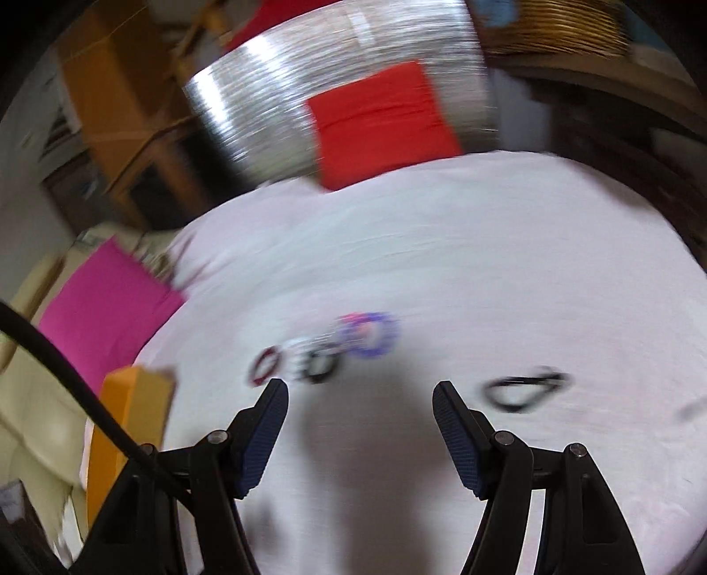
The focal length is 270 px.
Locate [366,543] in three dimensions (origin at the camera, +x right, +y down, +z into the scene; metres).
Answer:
(0.006, 0.167, 0.144)

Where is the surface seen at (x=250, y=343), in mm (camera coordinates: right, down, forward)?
(-139, 41, 336)

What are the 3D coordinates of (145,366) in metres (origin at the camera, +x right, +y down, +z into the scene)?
(-0.434, 0.112, 0.424)

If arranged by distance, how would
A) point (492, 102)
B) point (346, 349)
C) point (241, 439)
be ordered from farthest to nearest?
point (492, 102) → point (346, 349) → point (241, 439)

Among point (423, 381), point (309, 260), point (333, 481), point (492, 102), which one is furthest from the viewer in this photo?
point (492, 102)

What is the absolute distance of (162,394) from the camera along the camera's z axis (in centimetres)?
29.8

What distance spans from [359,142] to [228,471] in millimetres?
774

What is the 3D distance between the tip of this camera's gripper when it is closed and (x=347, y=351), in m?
0.14

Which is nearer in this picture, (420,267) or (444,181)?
(420,267)

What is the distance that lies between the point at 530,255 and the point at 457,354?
15.4 centimetres

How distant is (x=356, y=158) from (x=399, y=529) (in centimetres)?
76.0

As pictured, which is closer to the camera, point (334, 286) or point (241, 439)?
point (241, 439)

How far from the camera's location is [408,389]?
216 mm

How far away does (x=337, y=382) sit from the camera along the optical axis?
0.25 metres

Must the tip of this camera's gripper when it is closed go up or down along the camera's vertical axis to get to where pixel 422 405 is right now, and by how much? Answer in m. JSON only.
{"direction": "down", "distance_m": 0.038}

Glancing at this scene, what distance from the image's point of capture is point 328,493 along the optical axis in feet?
0.59

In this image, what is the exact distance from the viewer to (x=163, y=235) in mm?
787

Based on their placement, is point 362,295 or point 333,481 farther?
point 362,295

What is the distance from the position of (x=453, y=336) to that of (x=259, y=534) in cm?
25.3

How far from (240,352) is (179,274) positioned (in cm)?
45.9

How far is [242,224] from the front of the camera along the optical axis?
580mm

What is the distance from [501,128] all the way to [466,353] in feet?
3.01

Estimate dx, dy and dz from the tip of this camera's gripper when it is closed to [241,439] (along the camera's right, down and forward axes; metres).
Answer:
(-0.038, 0.004, -0.056)

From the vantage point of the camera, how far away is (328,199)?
1.849 feet

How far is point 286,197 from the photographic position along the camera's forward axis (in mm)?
575

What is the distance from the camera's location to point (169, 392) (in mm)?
312

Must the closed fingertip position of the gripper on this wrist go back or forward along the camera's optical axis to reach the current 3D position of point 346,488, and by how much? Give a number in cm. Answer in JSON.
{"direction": "forward", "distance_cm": 4.9}
